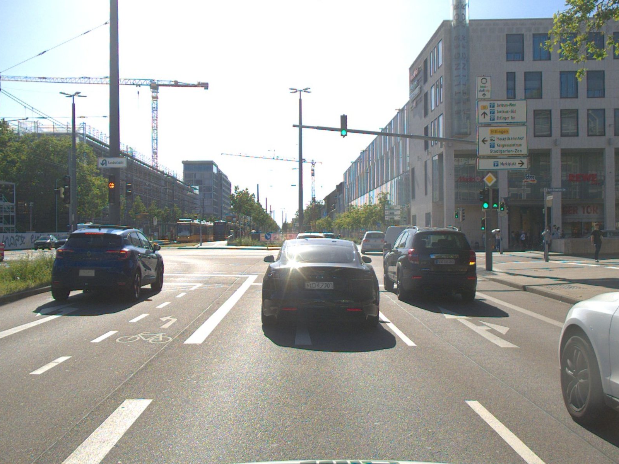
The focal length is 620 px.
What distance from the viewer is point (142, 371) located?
7036 millimetres

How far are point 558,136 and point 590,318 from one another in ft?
195

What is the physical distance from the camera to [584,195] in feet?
207

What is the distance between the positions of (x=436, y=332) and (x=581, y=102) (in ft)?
186

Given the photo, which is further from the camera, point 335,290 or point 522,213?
point 522,213

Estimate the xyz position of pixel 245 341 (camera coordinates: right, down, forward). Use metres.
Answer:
(-0.91, 1.49, 8.93)

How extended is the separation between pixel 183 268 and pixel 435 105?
45.2 m

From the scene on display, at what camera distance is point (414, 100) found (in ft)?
240

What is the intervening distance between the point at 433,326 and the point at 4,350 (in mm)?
6604

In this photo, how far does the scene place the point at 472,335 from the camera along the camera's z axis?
9.85 m

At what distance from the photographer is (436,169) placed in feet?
209

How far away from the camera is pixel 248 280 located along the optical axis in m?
20.0

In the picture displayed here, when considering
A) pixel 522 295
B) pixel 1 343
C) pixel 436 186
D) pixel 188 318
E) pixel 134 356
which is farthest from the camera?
pixel 436 186

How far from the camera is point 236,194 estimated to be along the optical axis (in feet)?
219

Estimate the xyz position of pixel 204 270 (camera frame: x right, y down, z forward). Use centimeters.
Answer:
(-402, 141, 2404)

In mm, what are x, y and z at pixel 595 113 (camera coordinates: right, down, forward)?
(27622, -10950, 59991)

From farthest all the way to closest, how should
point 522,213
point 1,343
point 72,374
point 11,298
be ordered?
point 522,213 → point 11,298 → point 1,343 → point 72,374

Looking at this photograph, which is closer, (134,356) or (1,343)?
(134,356)

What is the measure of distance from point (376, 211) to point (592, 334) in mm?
72597

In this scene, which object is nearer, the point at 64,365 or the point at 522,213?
the point at 64,365

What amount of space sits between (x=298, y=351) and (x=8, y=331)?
4587 mm

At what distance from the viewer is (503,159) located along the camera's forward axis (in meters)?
25.7

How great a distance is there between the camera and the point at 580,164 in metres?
63.0
